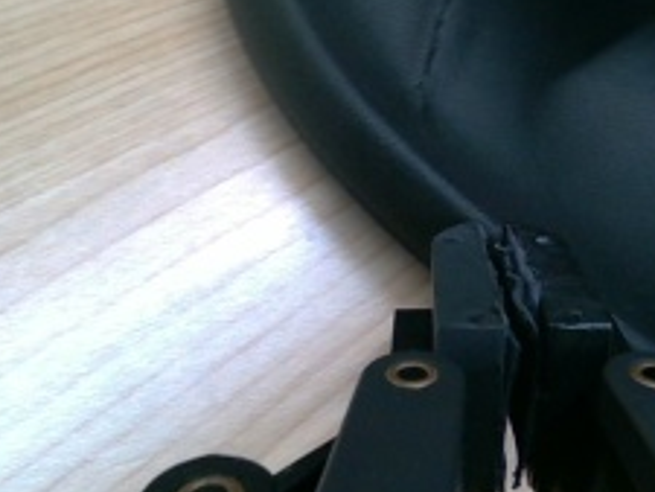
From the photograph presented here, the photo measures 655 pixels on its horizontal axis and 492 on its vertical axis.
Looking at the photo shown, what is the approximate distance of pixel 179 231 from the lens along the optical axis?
0.122m

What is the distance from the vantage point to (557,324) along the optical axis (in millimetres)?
73

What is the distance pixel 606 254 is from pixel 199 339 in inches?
3.08

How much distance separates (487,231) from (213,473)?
0.057 metres

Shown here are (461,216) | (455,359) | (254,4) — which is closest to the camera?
(455,359)

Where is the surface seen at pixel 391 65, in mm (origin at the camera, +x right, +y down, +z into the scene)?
(12, -33, 115)

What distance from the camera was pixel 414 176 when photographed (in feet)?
0.336

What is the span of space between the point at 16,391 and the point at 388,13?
0.300ft

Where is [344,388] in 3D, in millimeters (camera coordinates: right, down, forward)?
(4, 26, 116)

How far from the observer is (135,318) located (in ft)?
0.380

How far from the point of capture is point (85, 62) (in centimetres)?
13.0

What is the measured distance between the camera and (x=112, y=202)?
0.122m

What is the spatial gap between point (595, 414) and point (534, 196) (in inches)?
2.12

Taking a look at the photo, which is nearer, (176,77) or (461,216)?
(461,216)

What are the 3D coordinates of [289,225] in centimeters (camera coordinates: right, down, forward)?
(-0.7, -0.4, 12.5)

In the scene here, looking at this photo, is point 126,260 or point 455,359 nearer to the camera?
point 455,359

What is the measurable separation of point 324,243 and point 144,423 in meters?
0.045

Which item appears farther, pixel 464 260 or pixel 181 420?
pixel 181 420

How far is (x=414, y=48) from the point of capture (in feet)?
0.394

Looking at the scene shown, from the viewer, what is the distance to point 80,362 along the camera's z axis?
4.42 inches

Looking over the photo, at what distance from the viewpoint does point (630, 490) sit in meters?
0.068

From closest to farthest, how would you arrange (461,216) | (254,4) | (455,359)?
(455,359)
(461,216)
(254,4)
